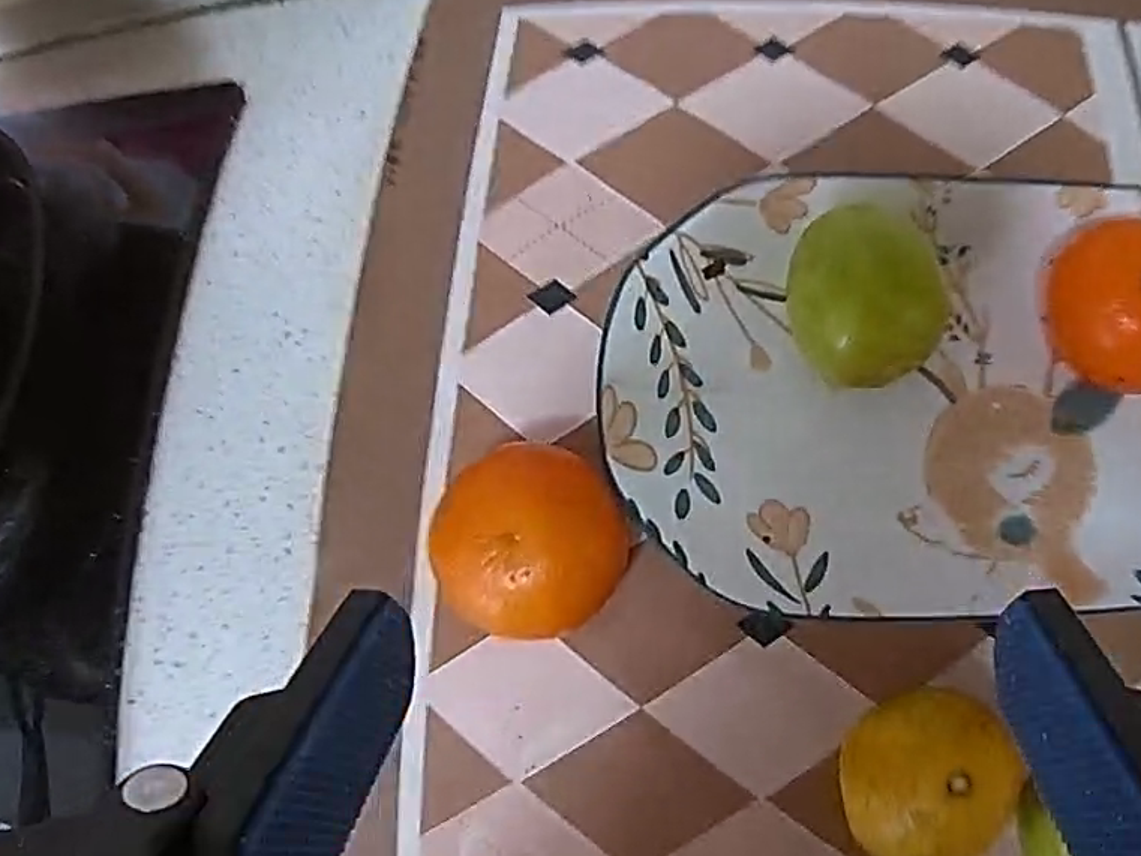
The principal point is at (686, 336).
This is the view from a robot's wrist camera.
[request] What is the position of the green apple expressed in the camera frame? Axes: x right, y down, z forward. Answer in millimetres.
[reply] (52, -17, 282)
